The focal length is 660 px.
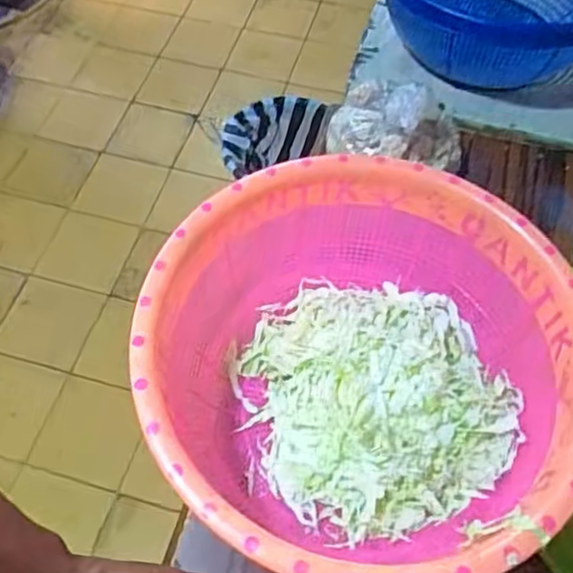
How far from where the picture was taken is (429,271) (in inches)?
22.83

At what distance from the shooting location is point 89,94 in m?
1.780

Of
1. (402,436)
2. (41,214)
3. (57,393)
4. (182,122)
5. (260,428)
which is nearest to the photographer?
(402,436)

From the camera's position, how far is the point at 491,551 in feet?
1.270

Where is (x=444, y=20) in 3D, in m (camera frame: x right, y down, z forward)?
(0.161, -0.272, 0.660)

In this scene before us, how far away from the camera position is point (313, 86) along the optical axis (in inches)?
70.35

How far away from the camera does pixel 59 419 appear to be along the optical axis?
4.293ft

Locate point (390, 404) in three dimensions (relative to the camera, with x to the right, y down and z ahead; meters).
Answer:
(0.081, 0.092, 0.521)

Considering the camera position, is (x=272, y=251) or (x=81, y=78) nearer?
(x=272, y=251)

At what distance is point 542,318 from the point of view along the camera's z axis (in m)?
0.497

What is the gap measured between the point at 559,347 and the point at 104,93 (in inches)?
62.07

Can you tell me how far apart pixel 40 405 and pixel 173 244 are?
970mm

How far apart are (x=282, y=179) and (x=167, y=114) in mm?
1309

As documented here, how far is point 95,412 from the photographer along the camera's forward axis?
131.9 cm

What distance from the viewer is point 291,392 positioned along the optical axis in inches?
22.61

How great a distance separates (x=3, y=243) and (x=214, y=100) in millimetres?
659

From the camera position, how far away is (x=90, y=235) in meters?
1.534

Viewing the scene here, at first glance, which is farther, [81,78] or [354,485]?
[81,78]

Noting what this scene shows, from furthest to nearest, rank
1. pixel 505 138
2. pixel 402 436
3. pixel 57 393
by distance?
pixel 57 393, pixel 505 138, pixel 402 436

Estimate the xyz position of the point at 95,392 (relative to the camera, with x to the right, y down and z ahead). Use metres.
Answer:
(-0.388, 0.214, 1.345)

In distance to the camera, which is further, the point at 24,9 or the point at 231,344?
the point at 24,9

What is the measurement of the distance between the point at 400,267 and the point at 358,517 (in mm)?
213

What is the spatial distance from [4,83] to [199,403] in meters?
1.629
